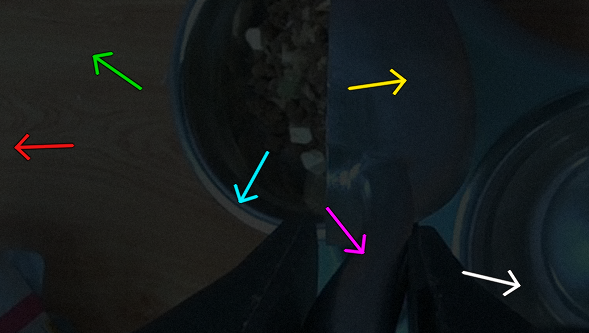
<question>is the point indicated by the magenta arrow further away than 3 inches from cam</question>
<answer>Yes.</answer>
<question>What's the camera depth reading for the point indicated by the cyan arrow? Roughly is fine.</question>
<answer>Around 12 inches.</answer>
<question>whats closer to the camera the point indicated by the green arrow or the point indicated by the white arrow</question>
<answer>The point indicated by the white arrow.</answer>
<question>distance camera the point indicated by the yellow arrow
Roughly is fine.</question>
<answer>Around 6 inches.</answer>
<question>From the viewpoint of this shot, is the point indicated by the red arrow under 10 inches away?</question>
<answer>No.</answer>
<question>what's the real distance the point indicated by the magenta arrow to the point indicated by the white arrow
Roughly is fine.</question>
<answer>Around 7 inches.</answer>
